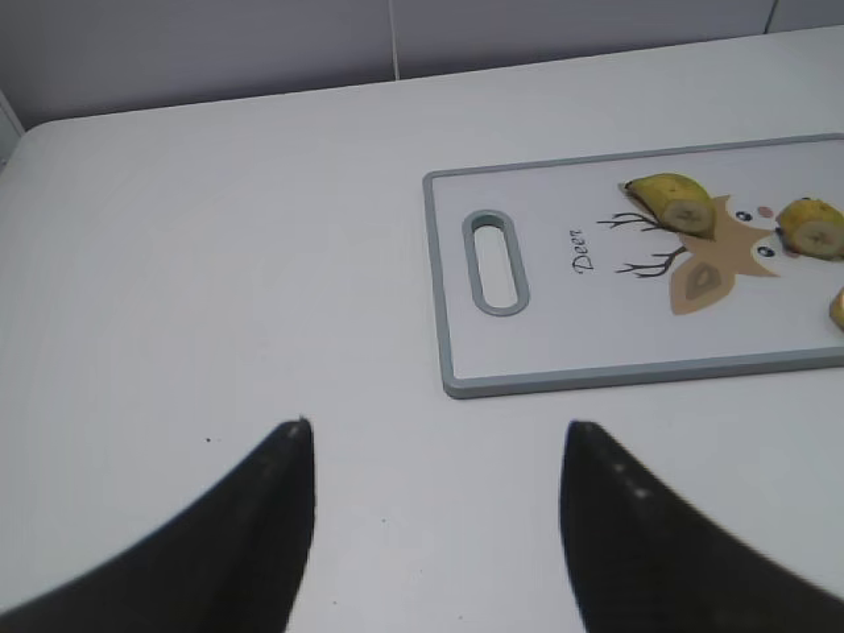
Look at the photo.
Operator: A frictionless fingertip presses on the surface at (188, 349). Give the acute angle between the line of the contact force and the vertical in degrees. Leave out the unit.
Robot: 0
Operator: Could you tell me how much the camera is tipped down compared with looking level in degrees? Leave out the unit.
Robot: 49
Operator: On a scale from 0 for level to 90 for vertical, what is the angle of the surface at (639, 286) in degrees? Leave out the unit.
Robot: 0
